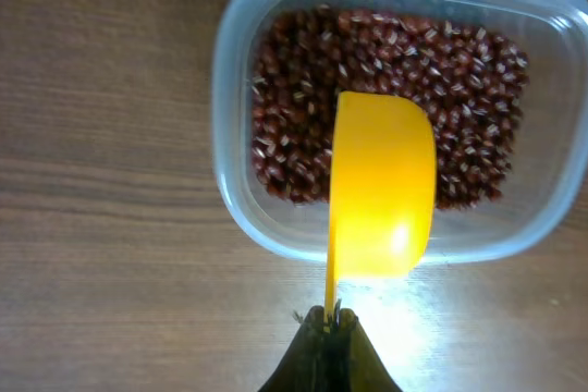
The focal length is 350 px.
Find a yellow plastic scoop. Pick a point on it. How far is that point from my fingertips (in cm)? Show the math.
Where the fingertips would meet: at (334, 325), depth ~ 9.5 cm
Yellow plastic scoop: at (383, 161), depth ~ 10.4 cm
Forward = object depth - fingertip depth = 10.4 - 9.5 = 0.9 cm
Right of the fingertips ~ 1.4 cm
Down from the fingertips ~ -4.5 cm
Distance = sqrt(forward**2 + right**2 + down**2) = sqrt(0.9**2 + 1.4**2 + (-4.5)**2) = 4.8 cm
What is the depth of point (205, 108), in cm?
19.1
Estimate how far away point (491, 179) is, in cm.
19.0
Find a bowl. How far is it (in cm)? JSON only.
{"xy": [558, 28], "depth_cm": 14.5}
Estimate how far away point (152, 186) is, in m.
0.20
